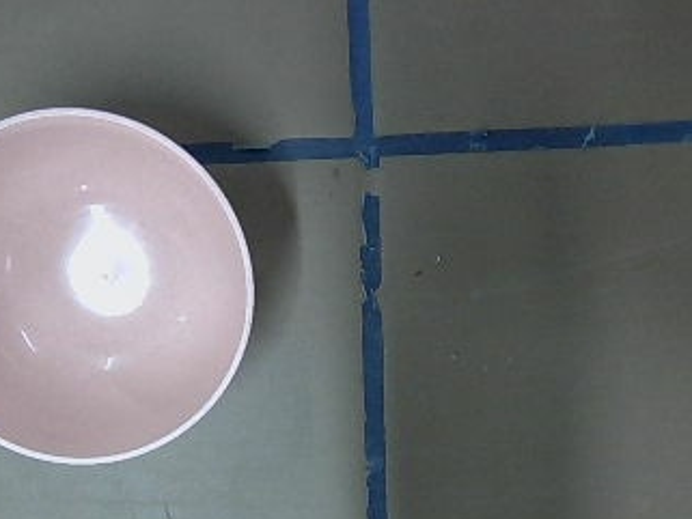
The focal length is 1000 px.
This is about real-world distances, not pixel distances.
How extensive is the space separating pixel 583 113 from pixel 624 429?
0.508 feet

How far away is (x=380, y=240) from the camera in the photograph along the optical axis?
483 millimetres

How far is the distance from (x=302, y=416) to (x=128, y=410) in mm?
88

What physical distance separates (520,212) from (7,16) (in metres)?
0.26

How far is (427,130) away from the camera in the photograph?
0.48 m

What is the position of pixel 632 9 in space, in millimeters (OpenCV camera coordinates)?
(131, -114, 478)

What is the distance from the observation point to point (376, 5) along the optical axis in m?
0.47

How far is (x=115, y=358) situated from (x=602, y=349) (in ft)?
0.78

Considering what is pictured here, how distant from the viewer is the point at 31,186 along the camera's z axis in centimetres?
45.2

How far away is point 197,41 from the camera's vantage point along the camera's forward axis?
1.551ft

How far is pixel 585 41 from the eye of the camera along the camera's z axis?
0.48 metres

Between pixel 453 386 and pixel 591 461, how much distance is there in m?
0.08

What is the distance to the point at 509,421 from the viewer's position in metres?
0.49

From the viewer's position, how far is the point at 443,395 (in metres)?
0.49

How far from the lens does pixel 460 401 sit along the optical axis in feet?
1.61

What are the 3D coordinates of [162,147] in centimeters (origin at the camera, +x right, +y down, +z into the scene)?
(-7.6, -4.6, 41.5)

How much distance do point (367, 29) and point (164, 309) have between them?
162mm

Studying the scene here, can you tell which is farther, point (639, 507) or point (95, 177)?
point (639, 507)

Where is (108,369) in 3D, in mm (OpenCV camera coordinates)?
(-114, 53, 471)

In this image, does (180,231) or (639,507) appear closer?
(180,231)
